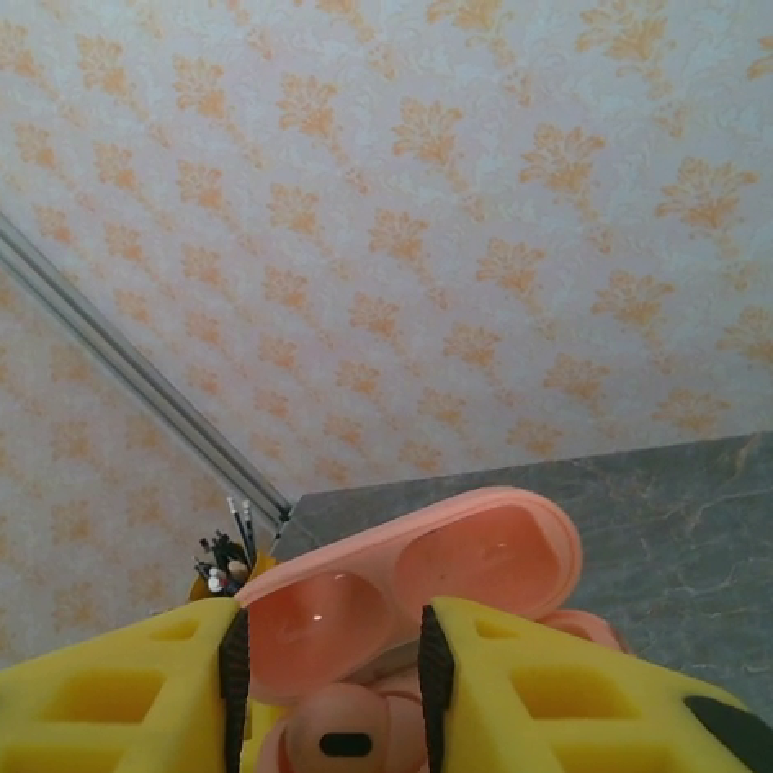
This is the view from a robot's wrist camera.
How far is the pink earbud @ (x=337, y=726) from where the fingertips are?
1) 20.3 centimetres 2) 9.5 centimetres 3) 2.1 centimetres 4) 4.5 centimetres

3

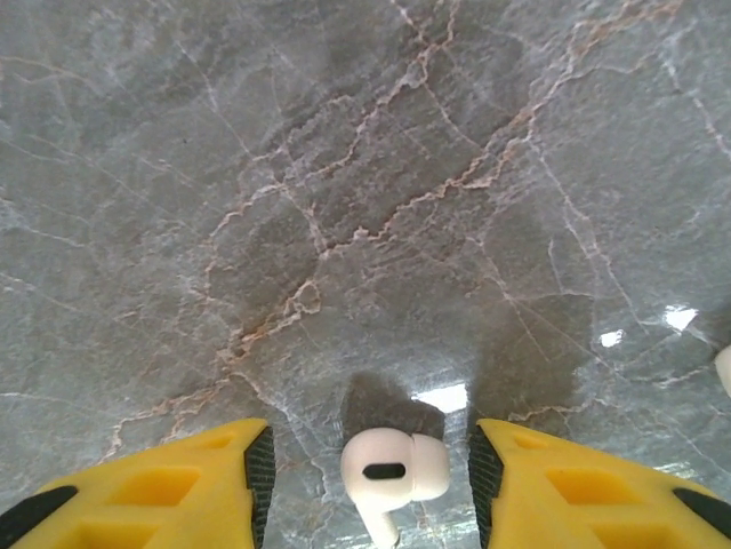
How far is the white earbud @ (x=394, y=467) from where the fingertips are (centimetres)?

1.1 centimetres.

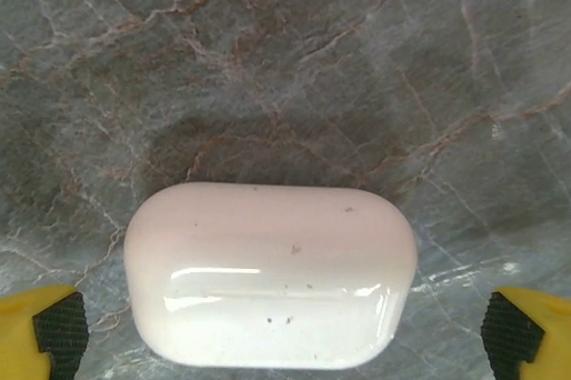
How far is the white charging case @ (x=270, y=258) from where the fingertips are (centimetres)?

1.5 centimetres.

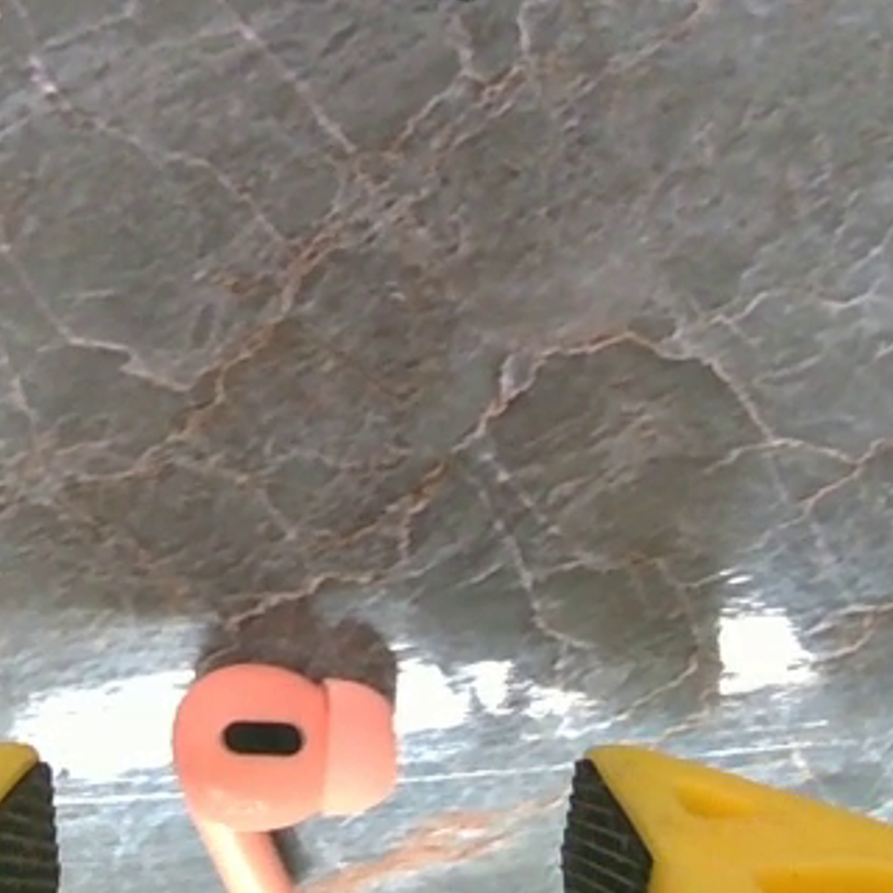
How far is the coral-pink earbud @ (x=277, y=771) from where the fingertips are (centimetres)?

0.8 centimetres.

